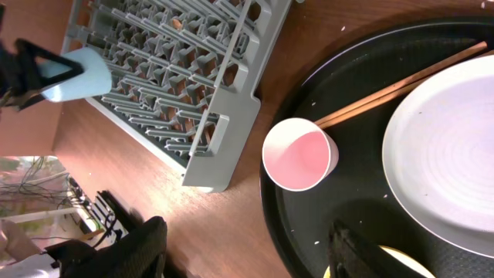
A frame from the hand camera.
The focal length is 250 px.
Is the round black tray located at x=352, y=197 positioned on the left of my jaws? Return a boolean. False
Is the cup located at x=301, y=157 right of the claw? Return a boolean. True
